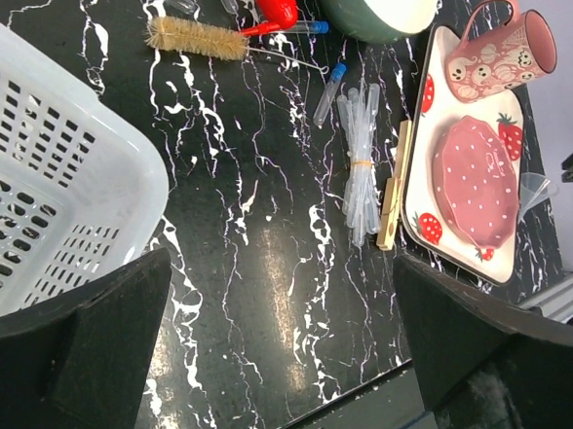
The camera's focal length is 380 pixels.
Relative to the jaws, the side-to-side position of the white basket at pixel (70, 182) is 14.5 centimetres left.
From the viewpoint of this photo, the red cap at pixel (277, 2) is 36.3 centimetres away.
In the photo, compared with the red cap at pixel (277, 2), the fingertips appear lower.
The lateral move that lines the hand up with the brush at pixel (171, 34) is 9.9 centimetres left.
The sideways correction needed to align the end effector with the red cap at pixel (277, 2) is 1.0 centimetres left.
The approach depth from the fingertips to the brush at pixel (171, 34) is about 24.1 centimetres.
